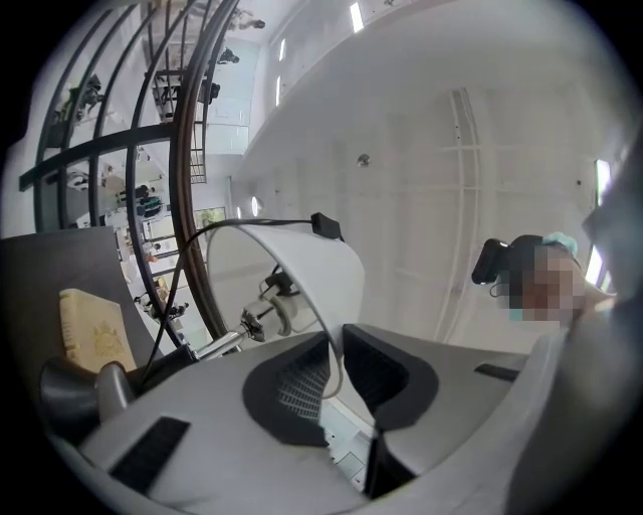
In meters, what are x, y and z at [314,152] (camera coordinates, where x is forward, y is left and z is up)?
(3.355, 0.334, 2.591)

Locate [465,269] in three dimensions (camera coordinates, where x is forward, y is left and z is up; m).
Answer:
(1.698, -1.929, -0.186)

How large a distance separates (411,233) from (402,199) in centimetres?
57.9

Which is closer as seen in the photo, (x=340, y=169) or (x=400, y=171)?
(x=400, y=171)

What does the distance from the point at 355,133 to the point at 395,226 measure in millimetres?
2011

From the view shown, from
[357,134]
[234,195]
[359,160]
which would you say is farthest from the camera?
[234,195]

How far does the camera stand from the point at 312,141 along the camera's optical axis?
9.768ft

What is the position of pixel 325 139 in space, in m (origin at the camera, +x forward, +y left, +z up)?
(2.893, 0.074, 2.601)

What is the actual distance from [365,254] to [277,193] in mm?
3727

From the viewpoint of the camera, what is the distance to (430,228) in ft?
6.641

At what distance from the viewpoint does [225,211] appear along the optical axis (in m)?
5.443

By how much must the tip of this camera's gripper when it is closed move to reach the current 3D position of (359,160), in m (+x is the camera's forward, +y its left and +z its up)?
(1.759, -0.417, 1.371)

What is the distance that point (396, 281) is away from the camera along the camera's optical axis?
8.845 feet

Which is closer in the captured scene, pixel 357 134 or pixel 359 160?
pixel 359 160

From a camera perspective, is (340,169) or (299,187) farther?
(299,187)

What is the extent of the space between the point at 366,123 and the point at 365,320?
14.046 ft

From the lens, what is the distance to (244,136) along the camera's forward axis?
11.960ft

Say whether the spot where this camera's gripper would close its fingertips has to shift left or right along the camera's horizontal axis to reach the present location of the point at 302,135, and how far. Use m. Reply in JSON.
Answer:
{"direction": "left", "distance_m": 0.552}

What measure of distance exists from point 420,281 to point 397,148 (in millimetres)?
2239

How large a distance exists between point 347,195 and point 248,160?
3053mm

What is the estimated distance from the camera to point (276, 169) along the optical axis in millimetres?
4292

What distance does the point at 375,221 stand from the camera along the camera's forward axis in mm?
2755

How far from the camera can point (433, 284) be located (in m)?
2.157

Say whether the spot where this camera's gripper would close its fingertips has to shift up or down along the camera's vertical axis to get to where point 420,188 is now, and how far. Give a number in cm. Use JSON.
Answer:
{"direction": "up", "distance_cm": 107.3}

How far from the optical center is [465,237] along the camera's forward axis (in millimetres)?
1622

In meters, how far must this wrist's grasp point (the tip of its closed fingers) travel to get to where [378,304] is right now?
3.380

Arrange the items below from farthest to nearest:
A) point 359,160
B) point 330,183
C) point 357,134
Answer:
1. point 330,183
2. point 357,134
3. point 359,160
